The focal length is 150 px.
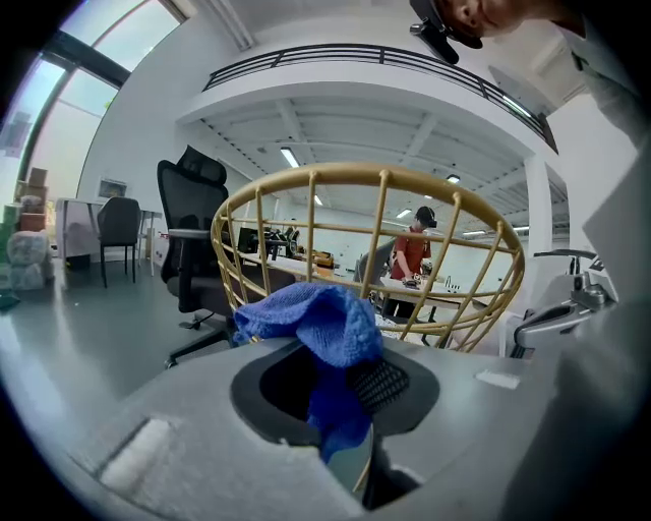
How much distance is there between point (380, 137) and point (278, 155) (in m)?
2.344

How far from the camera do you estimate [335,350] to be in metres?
0.071

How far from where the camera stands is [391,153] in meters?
2.164

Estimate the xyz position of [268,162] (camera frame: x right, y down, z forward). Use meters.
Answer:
(-1.589, -2.526, 3.537)

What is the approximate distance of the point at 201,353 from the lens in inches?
23.34

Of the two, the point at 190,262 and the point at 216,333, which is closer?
the point at 190,262

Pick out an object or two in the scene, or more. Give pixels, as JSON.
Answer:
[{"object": "cloth", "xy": [316, 324]}, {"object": "black office chair", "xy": [190, 240]}]

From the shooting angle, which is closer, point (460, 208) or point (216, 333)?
point (460, 208)

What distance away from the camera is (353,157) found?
281.4cm

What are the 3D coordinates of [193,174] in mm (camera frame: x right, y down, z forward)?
(-764, -475, 646)

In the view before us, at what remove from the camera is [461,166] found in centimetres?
201.1

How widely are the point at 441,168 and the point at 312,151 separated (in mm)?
2581

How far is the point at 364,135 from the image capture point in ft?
6.872

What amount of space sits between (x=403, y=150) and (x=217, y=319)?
3293 millimetres

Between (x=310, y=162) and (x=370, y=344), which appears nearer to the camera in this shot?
(x=370, y=344)

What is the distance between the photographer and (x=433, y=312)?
1408 mm

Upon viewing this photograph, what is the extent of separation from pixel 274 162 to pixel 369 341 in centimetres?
449.2

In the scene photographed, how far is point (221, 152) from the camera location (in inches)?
101.69
